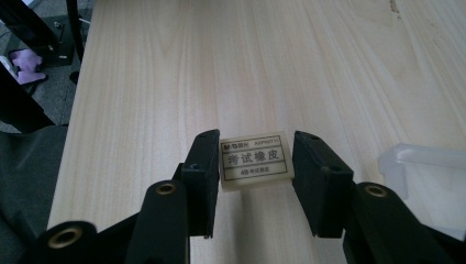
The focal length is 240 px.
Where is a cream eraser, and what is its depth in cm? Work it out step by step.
Position in the image: (256, 162)
Opposite edges: (252, 135), (258, 186)
Apparent size = √((258 - 252)² + (186 - 135)²) = 51 px
Physical size ≈ 1.9 cm
Depth = focal length · physical size / apparent size = 240 · 1.9 / 51 = 8.9 cm
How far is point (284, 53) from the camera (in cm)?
18.7
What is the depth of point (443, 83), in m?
0.170
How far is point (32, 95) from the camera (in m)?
1.014
